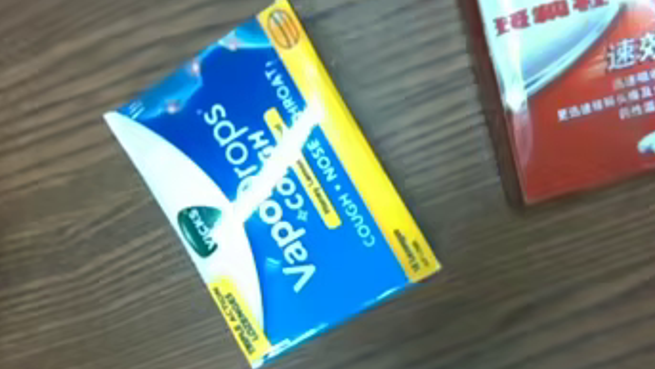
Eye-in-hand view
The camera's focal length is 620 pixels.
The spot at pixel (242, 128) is 3 cm above the work surface.
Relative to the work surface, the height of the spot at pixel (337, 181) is 3 cm.
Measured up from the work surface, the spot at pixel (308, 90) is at 3 cm.
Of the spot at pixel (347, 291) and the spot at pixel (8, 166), the spot at pixel (8, 166) is lower.
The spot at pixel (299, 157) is 3 cm above the work surface.
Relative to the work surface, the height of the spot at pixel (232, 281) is 3 cm.
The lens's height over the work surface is 25 cm.
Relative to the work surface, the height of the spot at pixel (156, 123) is 3 cm.
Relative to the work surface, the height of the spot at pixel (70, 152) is 0 cm.
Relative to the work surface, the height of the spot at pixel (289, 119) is 3 cm.
